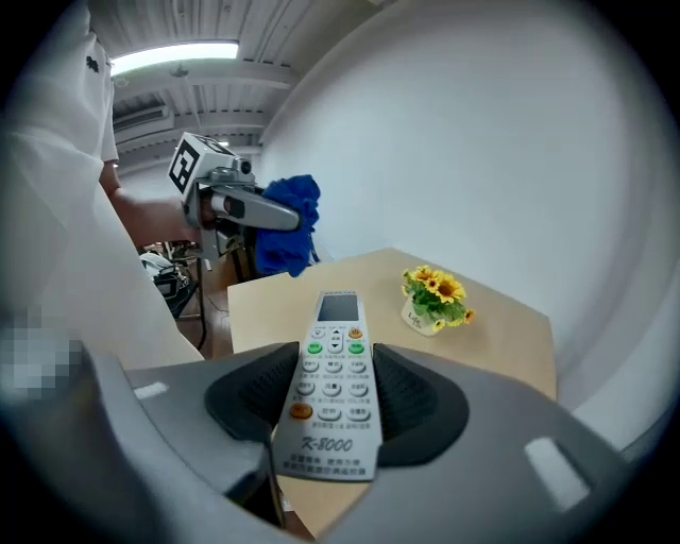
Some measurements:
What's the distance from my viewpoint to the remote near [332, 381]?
around 8.0 centimeters

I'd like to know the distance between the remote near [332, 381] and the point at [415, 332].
around 39.5 centimeters

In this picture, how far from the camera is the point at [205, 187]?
around 13.9 centimeters

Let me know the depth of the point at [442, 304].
around 32.8 centimeters

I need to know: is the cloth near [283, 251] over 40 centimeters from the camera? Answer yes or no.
no

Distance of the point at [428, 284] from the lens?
around 34.9 centimeters

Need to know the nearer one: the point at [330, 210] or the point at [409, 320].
the point at [409, 320]

